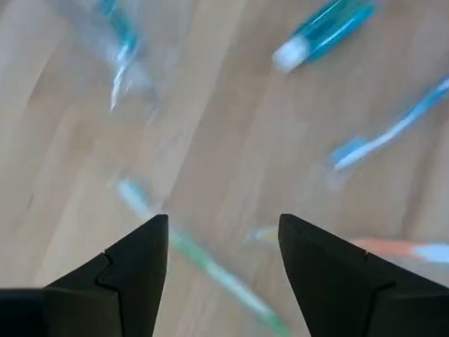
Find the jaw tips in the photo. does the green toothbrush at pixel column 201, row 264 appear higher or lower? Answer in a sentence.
The green toothbrush at pixel column 201, row 264 is lower in the photo.
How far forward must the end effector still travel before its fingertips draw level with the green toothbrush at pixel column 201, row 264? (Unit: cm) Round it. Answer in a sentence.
In the pointing direction, the distance still to close between the jaws and the green toothbrush at pixel column 201, row 264 is 12cm.
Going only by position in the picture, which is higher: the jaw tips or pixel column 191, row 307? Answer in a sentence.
The jaw tips are higher in the picture.
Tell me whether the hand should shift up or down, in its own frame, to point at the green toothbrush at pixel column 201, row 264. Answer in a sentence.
To aim directly at the green toothbrush at pixel column 201, row 264, the end effector must shift, in its own frame, down.
